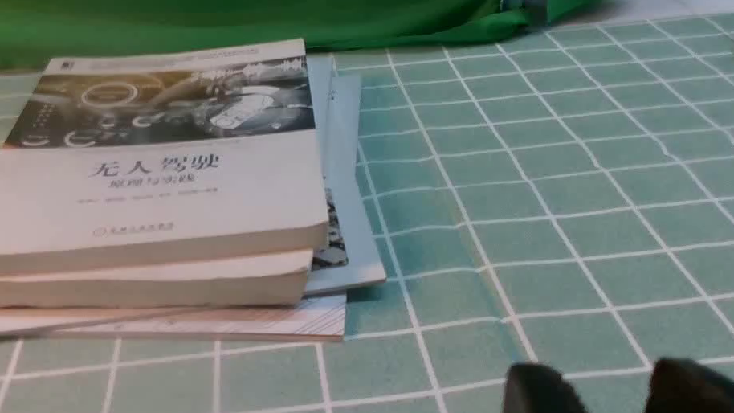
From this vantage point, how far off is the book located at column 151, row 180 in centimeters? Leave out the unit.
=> 36.1
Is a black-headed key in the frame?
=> no
